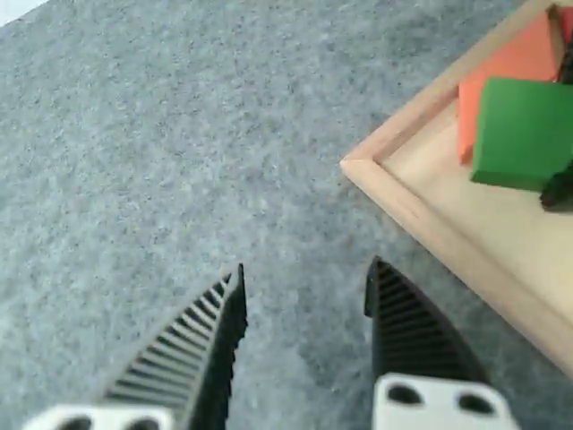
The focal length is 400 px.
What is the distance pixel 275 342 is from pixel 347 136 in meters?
0.10

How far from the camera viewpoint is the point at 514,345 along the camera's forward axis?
0.443 ft

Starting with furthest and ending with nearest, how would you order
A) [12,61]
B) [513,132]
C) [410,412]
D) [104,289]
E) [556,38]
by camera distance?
[12,61] > [104,289] > [556,38] > [513,132] > [410,412]

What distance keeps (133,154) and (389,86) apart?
0.479 feet

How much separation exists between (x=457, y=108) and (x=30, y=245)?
23.1 cm

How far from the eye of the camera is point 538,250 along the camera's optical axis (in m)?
0.14

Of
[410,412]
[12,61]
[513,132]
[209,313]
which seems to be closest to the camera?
[410,412]

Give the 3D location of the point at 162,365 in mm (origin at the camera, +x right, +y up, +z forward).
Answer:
(-27, -32, 89)

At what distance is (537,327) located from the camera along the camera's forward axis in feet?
0.43

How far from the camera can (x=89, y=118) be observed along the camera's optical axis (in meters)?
0.26

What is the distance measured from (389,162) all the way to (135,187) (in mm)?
136

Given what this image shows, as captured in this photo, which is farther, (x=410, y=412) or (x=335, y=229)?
(x=335, y=229)

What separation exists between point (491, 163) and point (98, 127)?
8.78 inches

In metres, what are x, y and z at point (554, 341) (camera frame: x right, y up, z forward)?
(0.084, -0.039, 0.127)

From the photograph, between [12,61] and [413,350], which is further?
[12,61]

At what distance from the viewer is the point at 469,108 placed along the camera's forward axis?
16.4 cm

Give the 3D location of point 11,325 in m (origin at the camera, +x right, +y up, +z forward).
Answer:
(-0.141, -0.055, 0.207)

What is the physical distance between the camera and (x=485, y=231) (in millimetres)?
149

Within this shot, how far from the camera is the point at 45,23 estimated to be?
33.5 centimetres

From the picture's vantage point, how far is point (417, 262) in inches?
6.12

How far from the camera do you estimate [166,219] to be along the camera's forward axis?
0.676 feet

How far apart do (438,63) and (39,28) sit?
322 millimetres

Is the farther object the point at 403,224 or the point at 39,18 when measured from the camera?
the point at 39,18
